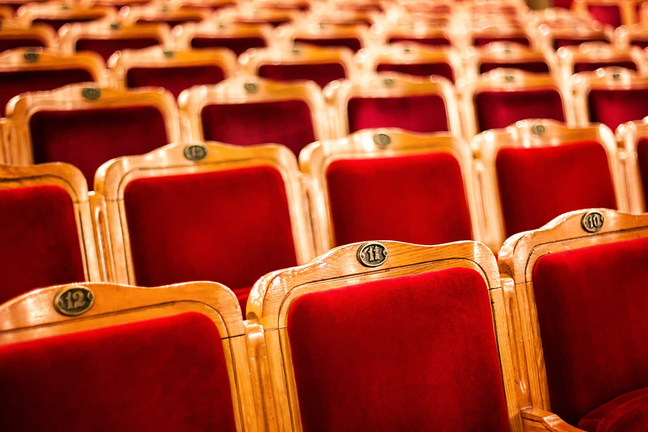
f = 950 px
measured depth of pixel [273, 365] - 171.0 centimetres.
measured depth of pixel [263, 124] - 267.0 centimetres.
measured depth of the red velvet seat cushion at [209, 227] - 218.6 centimetres.
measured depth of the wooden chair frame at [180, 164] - 219.9 centimetres.
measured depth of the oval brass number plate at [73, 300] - 161.5 centimetres.
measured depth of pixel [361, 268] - 180.3 centimetres.
